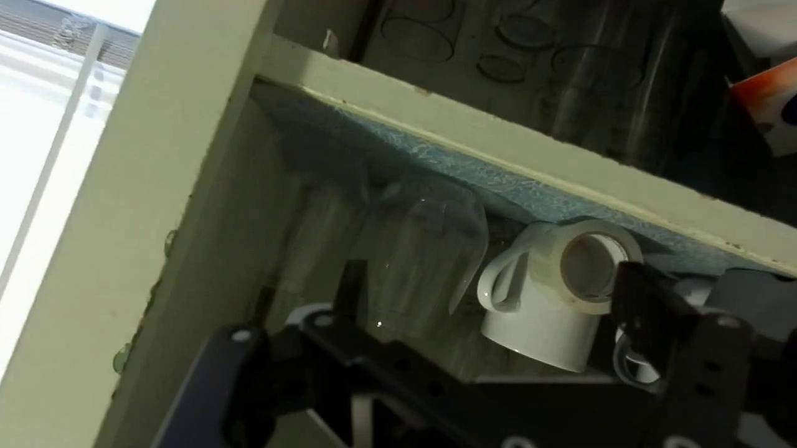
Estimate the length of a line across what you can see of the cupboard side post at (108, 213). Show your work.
Real span ≈ 4.2 cm
Edges: (75, 200), (166, 237)
Span in the image = √((166 − 75)² + (237 − 200)²) = 98 px
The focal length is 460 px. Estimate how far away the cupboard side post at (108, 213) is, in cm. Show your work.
Distance from the camera = focal length × real span / span in the image = 460 × 4.2 / 98 = 19.7 cm
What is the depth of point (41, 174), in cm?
48.5
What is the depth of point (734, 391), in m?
0.08
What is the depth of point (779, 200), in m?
0.49
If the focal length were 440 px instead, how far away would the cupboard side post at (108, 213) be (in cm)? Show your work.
Distance from the camera = focal length × real span / span in the image = 440 × 4.2 / 98 = 18.9 cm
